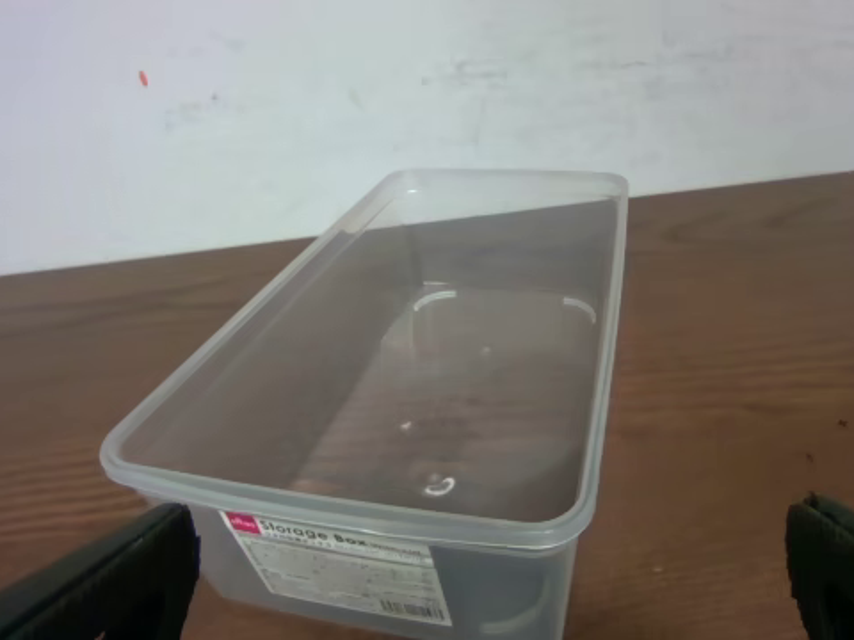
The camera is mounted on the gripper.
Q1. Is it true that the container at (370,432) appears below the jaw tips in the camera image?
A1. No.

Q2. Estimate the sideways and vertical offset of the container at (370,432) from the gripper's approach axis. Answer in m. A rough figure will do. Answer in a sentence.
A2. It's 0.09 metres to the left and 0.15 metres down in the gripper's frame.

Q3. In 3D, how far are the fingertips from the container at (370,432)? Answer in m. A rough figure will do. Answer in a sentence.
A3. The distance from the fingertips to the container at (370,432) is 0.28 metres.

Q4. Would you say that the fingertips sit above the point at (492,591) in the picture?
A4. Yes.

